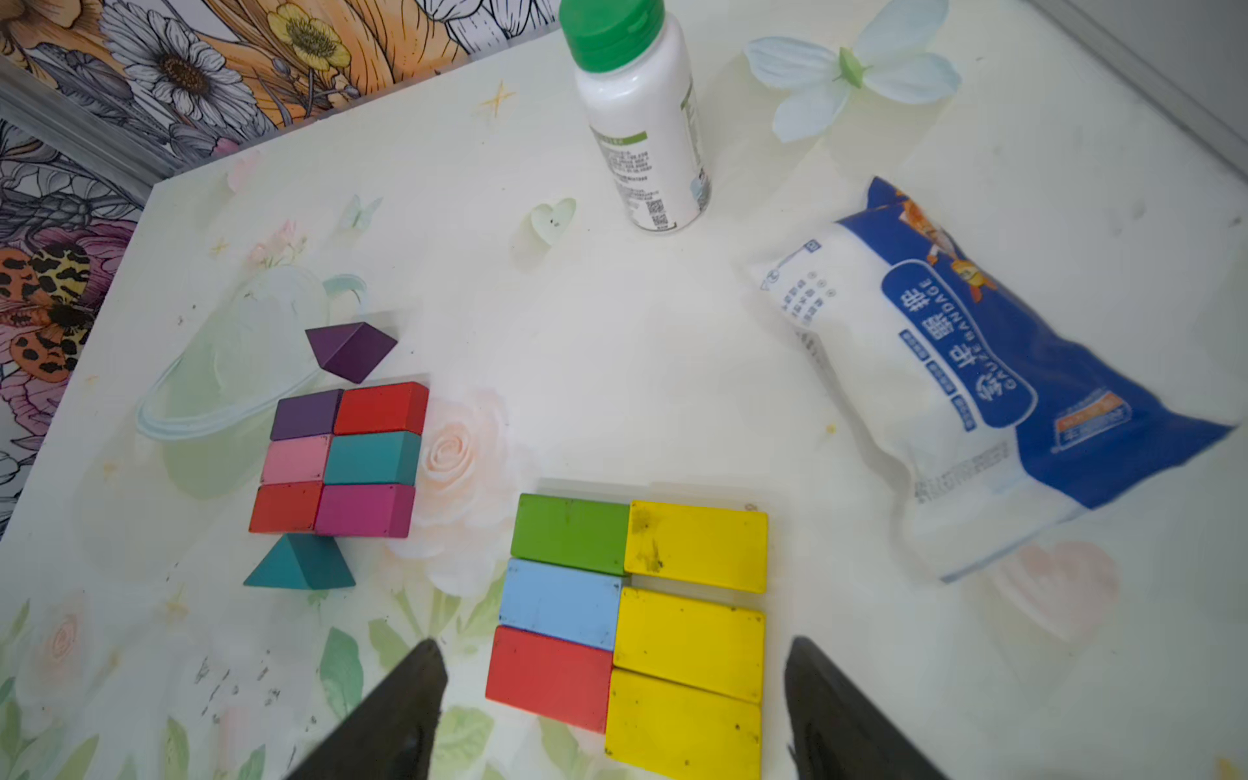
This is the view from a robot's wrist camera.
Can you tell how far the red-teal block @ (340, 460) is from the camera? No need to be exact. ~28 cm
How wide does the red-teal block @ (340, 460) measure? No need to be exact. ~3 cm
